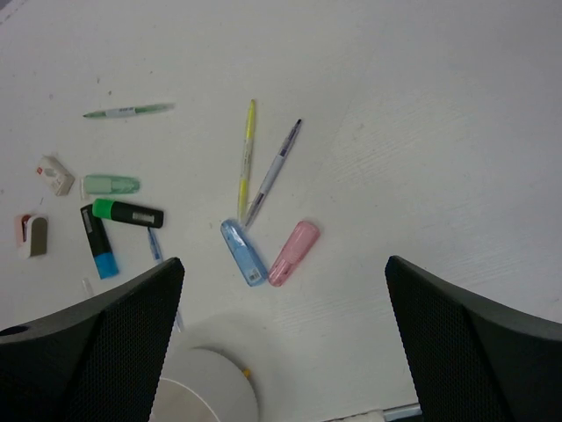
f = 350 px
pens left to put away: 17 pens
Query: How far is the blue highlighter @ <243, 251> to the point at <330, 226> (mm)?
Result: Roughly 107 millimetres
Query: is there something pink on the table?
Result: yes, there's a pink marker-like object lying on the table.
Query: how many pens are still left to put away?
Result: there are 17 pens left to put away.
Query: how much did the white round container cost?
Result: i can't tell what it cost from a photo.
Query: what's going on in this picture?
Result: a gripper is held over a pale table with pens, chunky markers, a couple of small blocky items and a white round container scattered on it.
